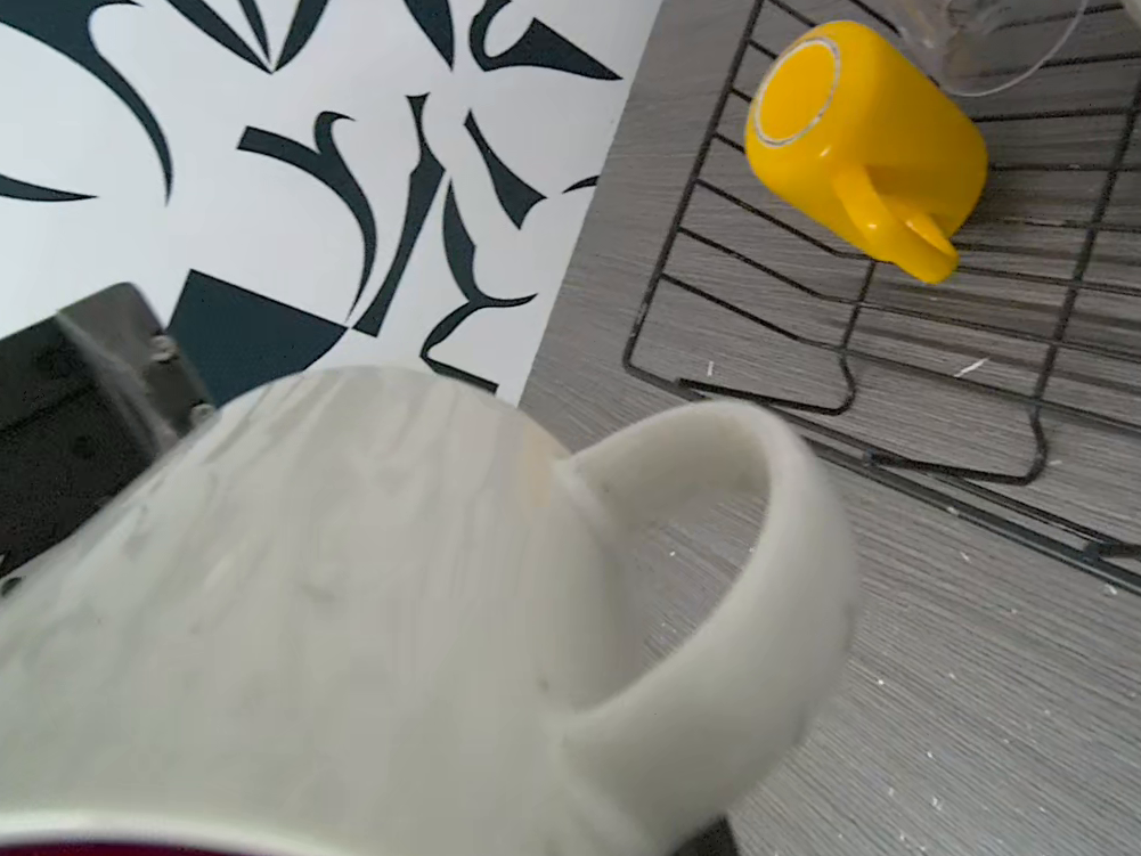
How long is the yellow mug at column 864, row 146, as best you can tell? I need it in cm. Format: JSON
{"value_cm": 11.3}
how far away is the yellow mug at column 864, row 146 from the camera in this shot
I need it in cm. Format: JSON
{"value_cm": 32.7}
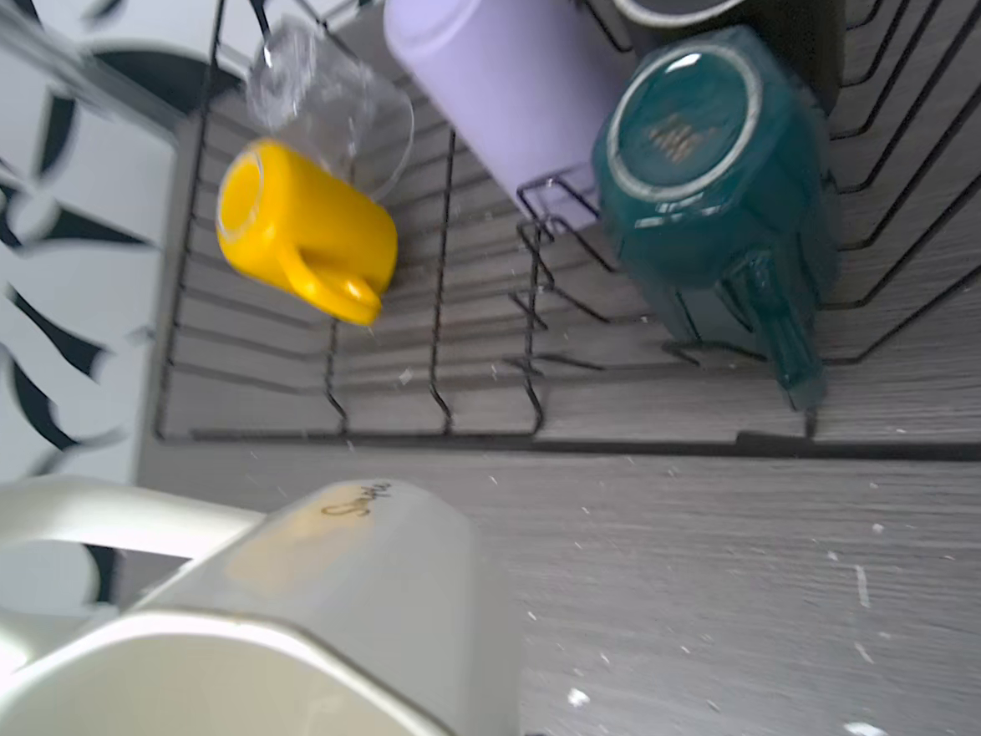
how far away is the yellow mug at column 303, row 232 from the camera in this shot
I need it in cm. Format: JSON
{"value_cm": 34.7}
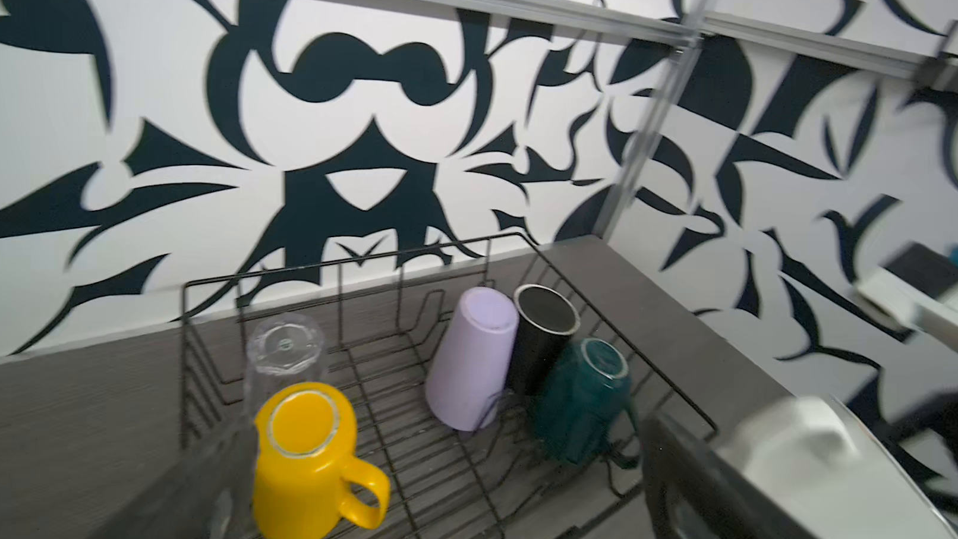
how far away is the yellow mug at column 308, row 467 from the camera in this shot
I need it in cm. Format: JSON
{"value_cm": 28.0}
